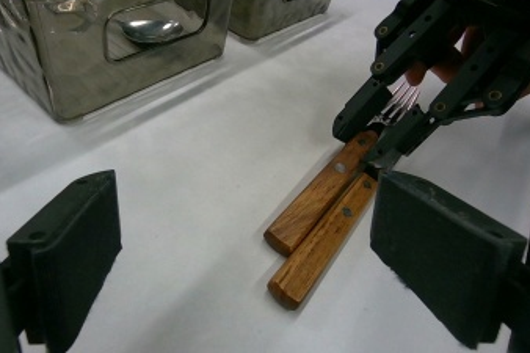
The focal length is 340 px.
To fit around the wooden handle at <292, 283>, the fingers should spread 1.4 centimetres.
